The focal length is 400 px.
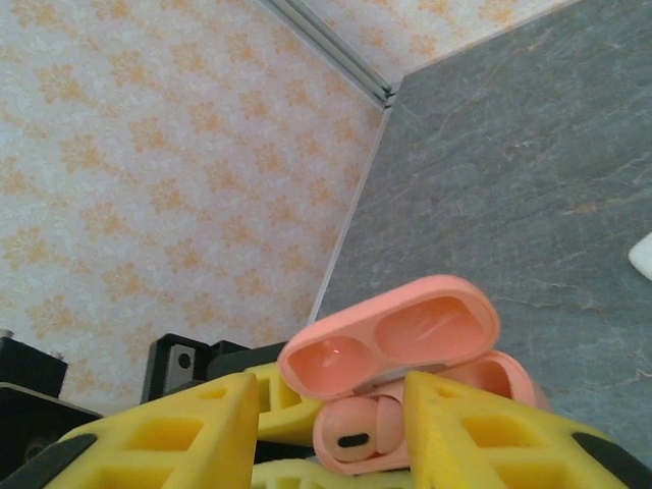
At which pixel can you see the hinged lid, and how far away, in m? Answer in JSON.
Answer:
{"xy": [392, 337], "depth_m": 0.100}

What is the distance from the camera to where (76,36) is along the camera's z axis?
0.539 m

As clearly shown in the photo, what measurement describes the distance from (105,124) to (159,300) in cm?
26.6

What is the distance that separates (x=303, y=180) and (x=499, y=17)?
0.412 metres

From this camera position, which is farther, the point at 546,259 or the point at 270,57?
the point at 270,57

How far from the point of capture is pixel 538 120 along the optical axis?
488mm

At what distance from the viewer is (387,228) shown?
2.035 feet

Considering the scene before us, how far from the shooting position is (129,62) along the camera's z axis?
578 mm

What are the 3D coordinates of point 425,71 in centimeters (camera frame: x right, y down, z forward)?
(17.5, -31.1, 72.9)

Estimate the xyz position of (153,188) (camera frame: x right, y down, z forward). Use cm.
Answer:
(-26.7, -7.9, 59.9)

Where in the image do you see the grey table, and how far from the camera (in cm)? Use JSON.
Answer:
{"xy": [530, 153], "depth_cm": 47.7}

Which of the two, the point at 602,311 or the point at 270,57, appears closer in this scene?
the point at 602,311

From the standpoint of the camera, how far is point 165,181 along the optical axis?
61.0 cm

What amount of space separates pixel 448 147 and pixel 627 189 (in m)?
0.259

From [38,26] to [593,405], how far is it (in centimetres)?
75.2

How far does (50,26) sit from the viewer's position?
522mm

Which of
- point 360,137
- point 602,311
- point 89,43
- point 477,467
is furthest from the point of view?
point 360,137

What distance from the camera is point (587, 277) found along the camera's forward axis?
14.56 inches

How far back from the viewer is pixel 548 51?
0.523 meters

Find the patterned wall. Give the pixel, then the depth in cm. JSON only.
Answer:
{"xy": [153, 153], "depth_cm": 59.9}
